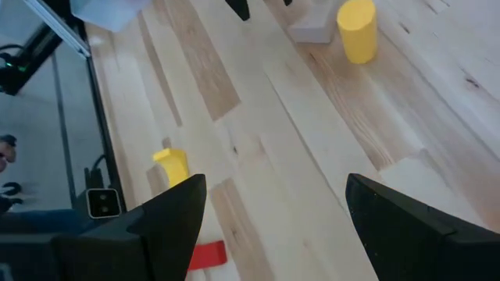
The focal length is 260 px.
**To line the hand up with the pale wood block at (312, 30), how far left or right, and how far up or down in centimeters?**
You'd go 5.0 cm right and 7.1 cm up.

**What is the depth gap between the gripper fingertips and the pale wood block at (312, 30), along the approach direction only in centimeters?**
Still 18.9 cm.

